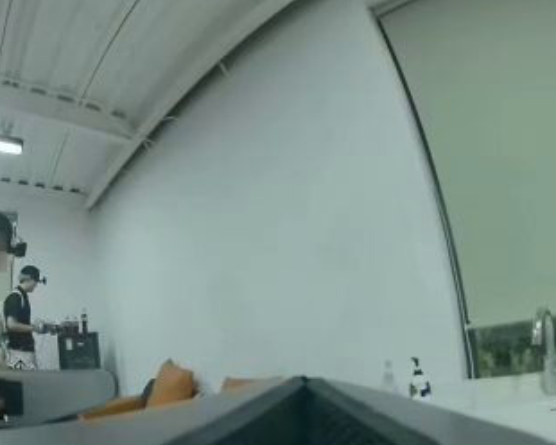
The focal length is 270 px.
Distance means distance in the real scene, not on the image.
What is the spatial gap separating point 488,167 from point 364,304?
2.240ft

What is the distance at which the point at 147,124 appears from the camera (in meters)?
2.123

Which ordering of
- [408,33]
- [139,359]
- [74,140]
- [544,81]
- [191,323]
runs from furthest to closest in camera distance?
[74,140], [139,359], [191,323], [408,33], [544,81]

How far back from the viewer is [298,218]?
1137mm

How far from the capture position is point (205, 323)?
1.474m

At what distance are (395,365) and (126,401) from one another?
1.972 m

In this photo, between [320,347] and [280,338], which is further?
[280,338]

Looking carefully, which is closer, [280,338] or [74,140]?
[280,338]

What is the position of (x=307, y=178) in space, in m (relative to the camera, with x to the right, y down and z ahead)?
(0.123, -0.187, 1.138)

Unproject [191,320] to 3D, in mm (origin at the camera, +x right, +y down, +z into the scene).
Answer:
(-542, 588, 1573)

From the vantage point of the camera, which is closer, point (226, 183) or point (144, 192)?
point (226, 183)

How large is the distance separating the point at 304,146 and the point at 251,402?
3.853 feet

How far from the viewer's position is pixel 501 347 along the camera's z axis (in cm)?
71.0

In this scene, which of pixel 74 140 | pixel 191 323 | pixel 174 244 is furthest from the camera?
pixel 74 140

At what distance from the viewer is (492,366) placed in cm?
71.4

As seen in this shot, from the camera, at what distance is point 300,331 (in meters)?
1.046

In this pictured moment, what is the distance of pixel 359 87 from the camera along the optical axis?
1.037 meters

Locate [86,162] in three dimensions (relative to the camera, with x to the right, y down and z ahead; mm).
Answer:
(-2158, -697, 2773)

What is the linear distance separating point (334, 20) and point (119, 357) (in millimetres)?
3308

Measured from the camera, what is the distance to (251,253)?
1292 millimetres

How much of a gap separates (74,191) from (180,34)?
9.228ft

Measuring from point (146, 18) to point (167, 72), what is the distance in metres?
0.476

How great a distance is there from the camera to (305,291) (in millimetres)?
1058
